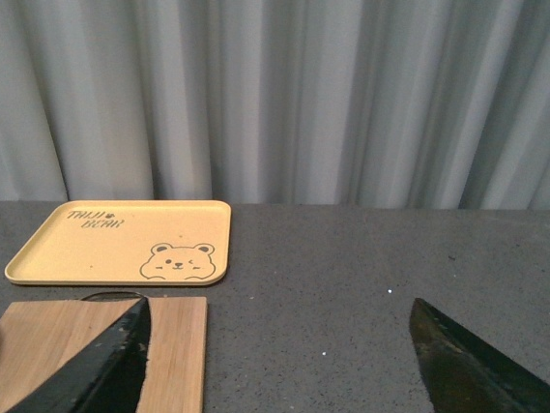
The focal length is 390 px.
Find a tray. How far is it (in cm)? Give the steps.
Pixel: (106, 243)
Edge pixels: (27, 242), (228, 242)
Span in the image = 228 - 27 = 201 px
Physical span: about 31.1 cm
Distance = focal length * physical span / span in the image = 390 * 31.1 / 201 = 60.3 cm
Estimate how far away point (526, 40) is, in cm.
59.2
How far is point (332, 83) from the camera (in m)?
0.621
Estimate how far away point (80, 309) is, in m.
0.457
